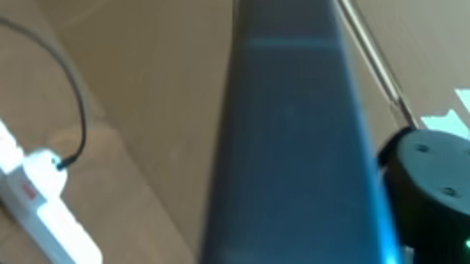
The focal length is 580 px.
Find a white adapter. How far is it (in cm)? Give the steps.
Pixel: (25, 176)
Edge pixels: (15, 216), (66, 177)
Span in the image = √((66 − 15)² + (216 − 177)²) = 64 px
Physical span ≈ 6.4 cm
Depth = focal length × physical span ÷ span in the image = 580 × 6.4 ÷ 64 = 58.0 cm
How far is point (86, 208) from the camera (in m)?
0.74
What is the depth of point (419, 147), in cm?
25.1
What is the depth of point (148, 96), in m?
0.97
